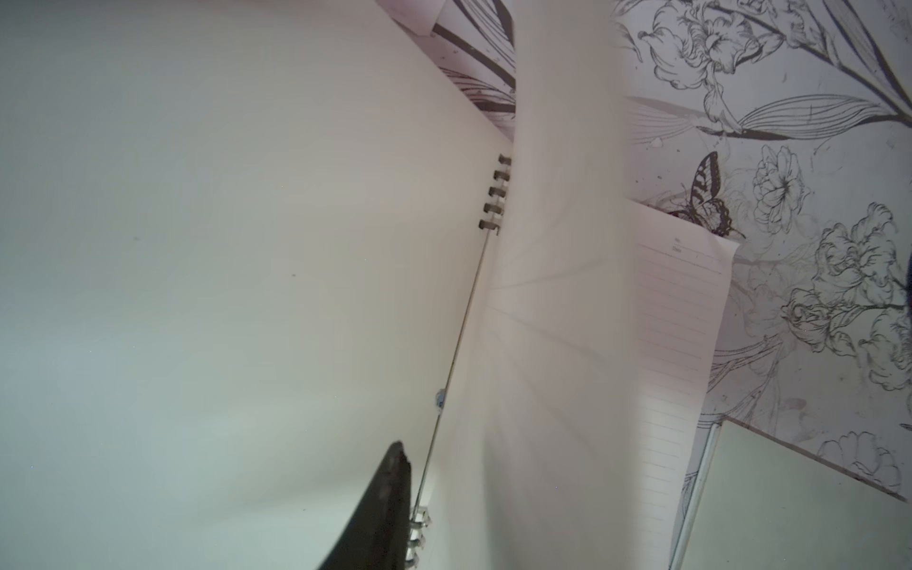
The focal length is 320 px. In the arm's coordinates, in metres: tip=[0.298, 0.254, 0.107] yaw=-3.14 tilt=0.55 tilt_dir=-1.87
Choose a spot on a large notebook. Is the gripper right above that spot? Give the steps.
Large notebook: at (258, 226)
Where the gripper would land: (420, 381)
Gap right in the picture ≈ -0.089 m
Gap up in the picture ≈ 0.081 m
Picture right, in the arm's axes = (cos(yaw), sin(yaw)) = (cos(-3.14), sin(-3.14)) = (-1.000, -0.002)
Picture up, in the arm's axes = (-sin(yaw), cos(yaw)) = (0.002, -1.000)
Move = gap right × picture right + gap up × picture up = -0.089 × (-1.000, -0.002) + 0.081 × (0.002, -1.000) = (0.089, -0.081) m
Target = tip + move = (0.298, 0.254) + (0.089, -0.081) = (0.387, 0.173) m
Length of the move = √(0.089² + (-0.081)²) = 0.120 m
Lined up (within 0.02 m)? 0.120 ≥ 0.02, so no
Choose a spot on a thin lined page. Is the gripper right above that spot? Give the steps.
Thin lined page: at (682, 262)
Where the gripper would land: (420, 381)
Gap right in the picture ≈ 0.185 m
Gap up in the picture ≈ 0.072 m
Picture right, in the arm's axes = (cos(yaw), sin(yaw)) = (cos(-3.14), sin(-3.14)) = (-1.000, -0.002)
Picture up, in the arm's axes = (-sin(yaw), cos(yaw)) = (0.002, -1.000)
Move = gap right × picture right + gap up × picture up = 0.185 × (-1.000, -0.002) + 0.072 × (0.002, -1.000) = (-0.185, -0.072) m
Target = tip + move = (0.298, 0.254) + (-0.185, -0.072) = (0.113, 0.182) m
Length of the move = √((-0.185)² + (-0.072)²) = 0.199 m
Lined up (within 0.02 m)? 0.199 ≥ 0.02, so no
